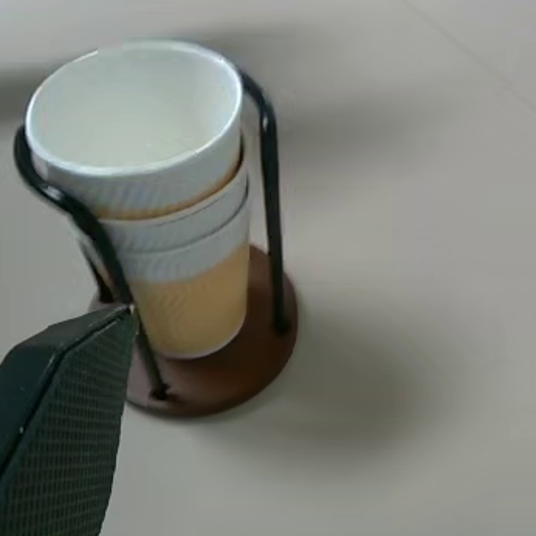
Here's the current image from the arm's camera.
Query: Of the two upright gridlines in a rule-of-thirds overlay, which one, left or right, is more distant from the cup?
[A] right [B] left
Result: A
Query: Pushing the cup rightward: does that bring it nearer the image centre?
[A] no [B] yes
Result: B
